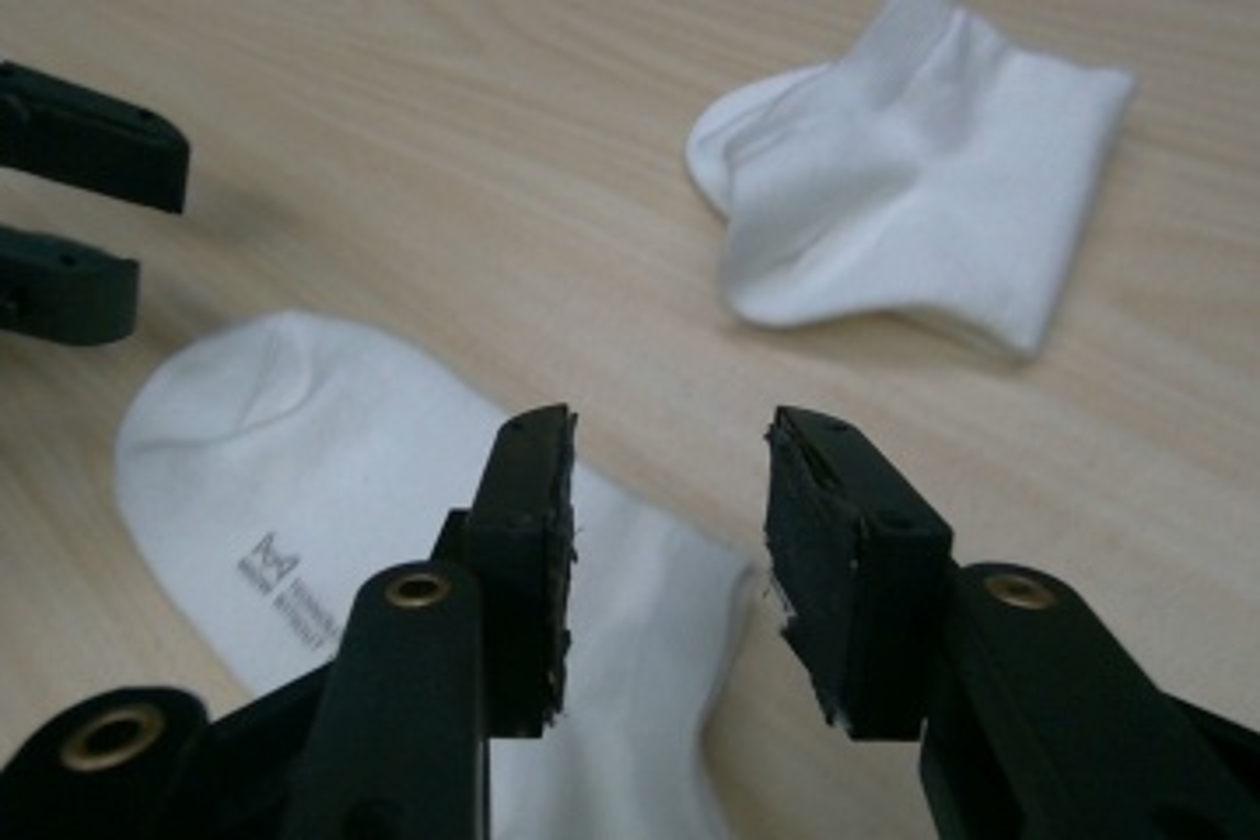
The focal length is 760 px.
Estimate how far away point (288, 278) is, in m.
0.21
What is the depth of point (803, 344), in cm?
17.7
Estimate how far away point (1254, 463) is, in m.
0.15
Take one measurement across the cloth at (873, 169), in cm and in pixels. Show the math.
True span ~ 10.0 cm
Edge pixels: (709, 111), (1075, 240)
Span in pixels = sqrt((1075 - 709)**2 + (240 - 111)**2) = 388 px
